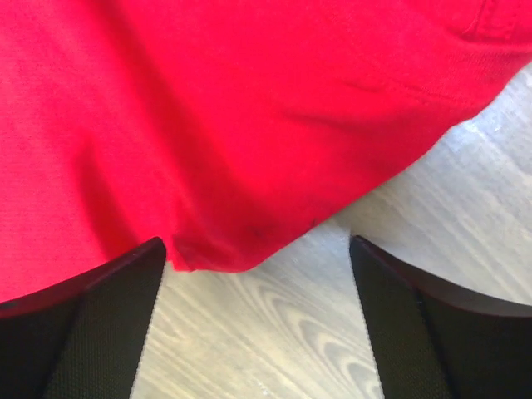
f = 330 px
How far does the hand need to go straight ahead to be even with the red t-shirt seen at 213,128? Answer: The red t-shirt seen at 213,128 is 1.2 inches ahead.
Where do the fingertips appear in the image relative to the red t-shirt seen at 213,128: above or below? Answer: In the image, the fingertips are below the red t-shirt seen at 213,128.
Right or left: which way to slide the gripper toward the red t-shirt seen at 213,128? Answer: Left!
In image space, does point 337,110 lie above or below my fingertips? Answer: In the camera image, point 337,110 is above the fingertips.
